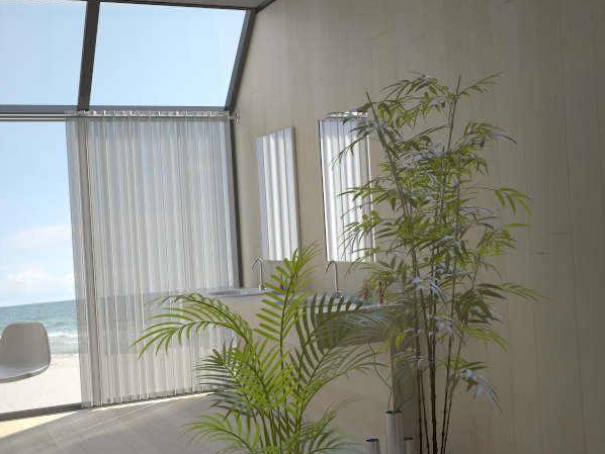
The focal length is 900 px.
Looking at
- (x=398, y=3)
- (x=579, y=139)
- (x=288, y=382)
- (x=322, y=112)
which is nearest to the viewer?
(x=288, y=382)

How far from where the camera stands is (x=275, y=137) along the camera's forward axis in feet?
19.9

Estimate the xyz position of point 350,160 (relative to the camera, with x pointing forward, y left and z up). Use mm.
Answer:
(5103, -276, 381)

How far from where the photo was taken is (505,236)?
11.6 ft

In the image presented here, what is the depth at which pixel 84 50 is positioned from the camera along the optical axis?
6157 millimetres

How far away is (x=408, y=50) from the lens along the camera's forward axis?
14.5ft

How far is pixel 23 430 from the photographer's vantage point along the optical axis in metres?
5.87

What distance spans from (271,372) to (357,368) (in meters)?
0.30

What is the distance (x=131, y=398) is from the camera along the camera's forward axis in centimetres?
645

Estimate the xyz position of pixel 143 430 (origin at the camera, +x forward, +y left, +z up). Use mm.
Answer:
(5614, 980, -1256)

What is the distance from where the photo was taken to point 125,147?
21.4 feet

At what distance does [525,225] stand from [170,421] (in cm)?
319

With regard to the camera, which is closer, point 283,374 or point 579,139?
point 283,374

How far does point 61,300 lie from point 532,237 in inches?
543

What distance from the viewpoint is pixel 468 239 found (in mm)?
4019

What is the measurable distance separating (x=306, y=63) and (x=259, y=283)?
5.83 feet

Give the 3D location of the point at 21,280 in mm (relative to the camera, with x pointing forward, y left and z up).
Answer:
(16115, 4918, -942)

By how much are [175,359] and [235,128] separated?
5.88 feet

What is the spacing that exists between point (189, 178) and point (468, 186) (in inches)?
122

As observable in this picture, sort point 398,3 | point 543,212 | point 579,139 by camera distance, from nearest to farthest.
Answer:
point 579,139
point 543,212
point 398,3

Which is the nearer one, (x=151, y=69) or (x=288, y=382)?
(x=288, y=382)

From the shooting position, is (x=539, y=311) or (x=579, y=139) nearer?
(x=579, y=139)

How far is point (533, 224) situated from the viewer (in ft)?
11.7
